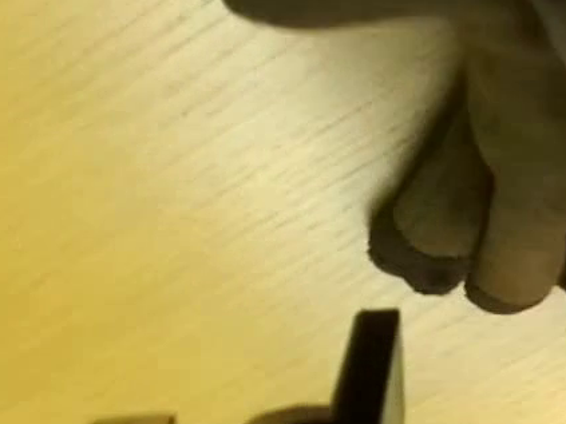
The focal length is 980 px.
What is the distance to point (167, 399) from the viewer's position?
35.4 centimetres

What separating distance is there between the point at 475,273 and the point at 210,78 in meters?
0.098

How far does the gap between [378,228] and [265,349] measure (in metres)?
0.061

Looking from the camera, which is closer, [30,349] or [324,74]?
[324,74]

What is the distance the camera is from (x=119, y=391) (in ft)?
1.160

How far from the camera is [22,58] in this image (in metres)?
0.309

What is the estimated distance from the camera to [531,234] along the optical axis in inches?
9.85

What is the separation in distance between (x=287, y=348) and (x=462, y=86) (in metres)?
0.109

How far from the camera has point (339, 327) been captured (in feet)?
1.109

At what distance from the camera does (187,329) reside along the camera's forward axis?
0.342 metres

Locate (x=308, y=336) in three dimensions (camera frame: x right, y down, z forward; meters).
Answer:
(0.009, 0.042, 0.340)

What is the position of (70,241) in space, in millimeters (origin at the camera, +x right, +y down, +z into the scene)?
(-64, 10, 332)

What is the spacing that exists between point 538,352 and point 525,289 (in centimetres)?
6.9

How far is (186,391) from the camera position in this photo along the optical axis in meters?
0.352

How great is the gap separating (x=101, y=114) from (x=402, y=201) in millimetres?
93

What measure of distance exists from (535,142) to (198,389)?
6.86 inches

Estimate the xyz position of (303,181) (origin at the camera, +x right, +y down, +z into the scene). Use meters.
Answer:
(0.007, -0.010, 0.319)

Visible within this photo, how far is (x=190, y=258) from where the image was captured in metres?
0.331

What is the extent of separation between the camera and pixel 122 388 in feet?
1.158
